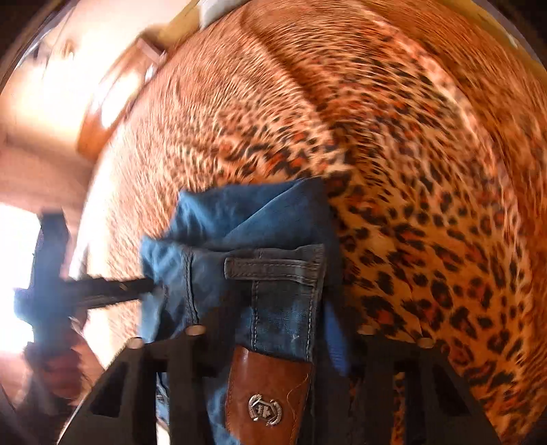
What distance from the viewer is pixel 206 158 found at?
254mm

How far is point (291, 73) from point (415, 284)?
27.8cm

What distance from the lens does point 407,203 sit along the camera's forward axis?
134 mm

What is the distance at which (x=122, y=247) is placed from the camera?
1.174 ft

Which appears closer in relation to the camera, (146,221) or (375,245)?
(375,245)

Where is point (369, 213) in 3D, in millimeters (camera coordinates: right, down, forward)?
(69, -16, 146)

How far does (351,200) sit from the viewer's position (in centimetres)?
15.3

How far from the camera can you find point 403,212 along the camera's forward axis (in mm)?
135

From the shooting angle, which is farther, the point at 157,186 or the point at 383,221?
the point at 157,186

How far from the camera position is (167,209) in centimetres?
27.8

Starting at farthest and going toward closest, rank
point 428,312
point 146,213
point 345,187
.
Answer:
point 146,213 → point 345,187 → point 428,312

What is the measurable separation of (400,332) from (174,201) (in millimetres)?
299

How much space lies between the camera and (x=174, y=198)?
271 mm

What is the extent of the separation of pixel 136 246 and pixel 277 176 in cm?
29.0

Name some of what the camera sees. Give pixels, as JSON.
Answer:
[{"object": "leopard-print cover", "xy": [427, 171]}, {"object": "bright window", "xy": [17, 274]}, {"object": "pants", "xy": [260, 240]}]

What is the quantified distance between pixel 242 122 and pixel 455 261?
0.872ft

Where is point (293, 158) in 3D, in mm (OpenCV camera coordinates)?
(16, -71, 189)

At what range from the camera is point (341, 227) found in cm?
15.2
